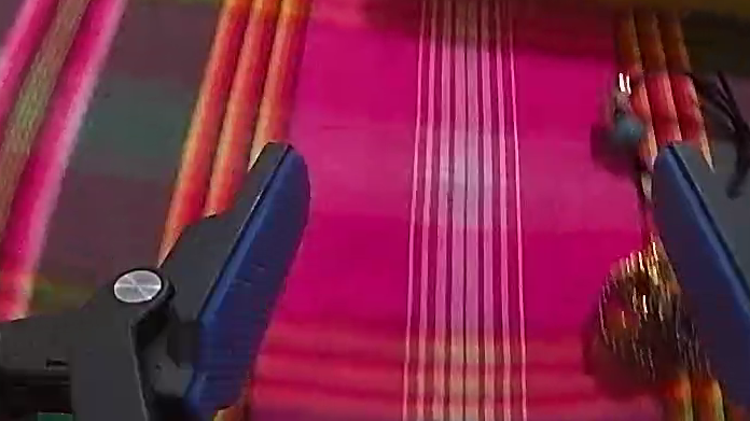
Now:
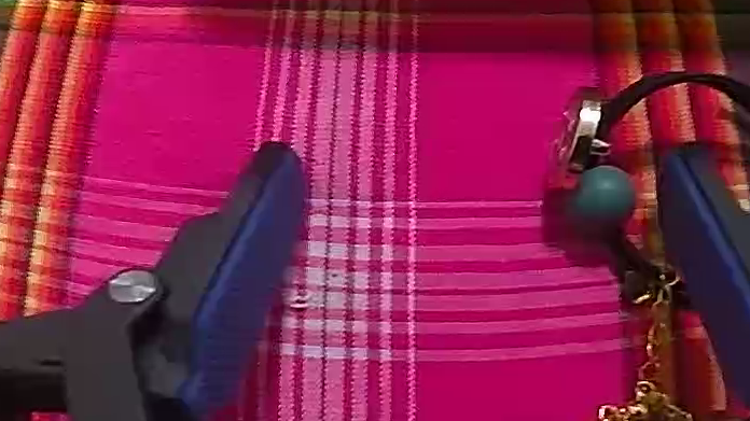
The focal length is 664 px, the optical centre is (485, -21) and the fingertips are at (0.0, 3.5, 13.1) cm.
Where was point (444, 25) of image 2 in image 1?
[529, 39]
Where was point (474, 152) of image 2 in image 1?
[551, 115]
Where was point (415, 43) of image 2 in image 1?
[512, 48]
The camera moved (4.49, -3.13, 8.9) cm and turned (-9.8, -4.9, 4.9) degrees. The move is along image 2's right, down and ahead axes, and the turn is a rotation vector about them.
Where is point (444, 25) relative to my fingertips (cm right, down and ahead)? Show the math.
Same point in image 1: (529, 39)
Lens distortion: small
With the camera's turn undone = (529, 39) rotated by (9.8, 4.9, -4.9) degrees = (587, -81)
Disparity in x = 587 - 444 = 143 px
Pixels from centre = 587 - 485 = 102 px
Depth = (focal length × move right - pixels from centre × move ahead) / disparity = (664 × 4.49 - 102 × 8.9) / 143 = (2981.36 - 907.8) / 143 = 2073.56 / 143 = 14.5 cm
Right of the camera = (x - centre x) × depth / focal length = (444 - 485) × 14.5 / 664 = -0.9 cm
Down from the camera = (y - centre y) × depth / focal length = (25 - (-21)) × 14.5 / 664 = 1.0 cm
Offset = (right, down, depth) - fingertips = (-0.9, 1.0, 14.5) - (0.0, 3.5, 13.1) = (-0.9, -2.5, 1.4) cm
If I closed now, would that point be between the fingertips? no
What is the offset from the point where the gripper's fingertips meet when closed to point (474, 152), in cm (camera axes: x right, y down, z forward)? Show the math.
Same point in image 1: (551, 115)
Lens distortion: small
With the camera's turn undone = (551, 115) rotated by (9.8, 4.9, -4.9) degrees = (614, -8)
Disparity in y = -8 - 152 = -160 px
Pixels from centre = -8 - (-21) = 13 px
Depth = (focal length × move down - pixels from centre × move ahead) / disparity = (664 × (-3.13) - 13 × 8.9) / (-160) = (-2078.32 - 115.7) / (-160) = -2194.02 / (-160) = 13.7 cm
Right of the camera = (x - centre x) × depth / focal length = (474 - 485) × 13.7 / 664 = -0.2 cm
Down from the camera = (y - centre y) × depth / focal length = (152 - (-21)) × 13.7 / 664 = 3.6 cm
Offset = (right, down, depth) - fingertips = (-0.2, 3.6, 13.7) - (0.0, 3.5, 13.1) = (-0.2, 0.1, 0.6) cm
If I closed now, would that point be between the fingertips? maybe
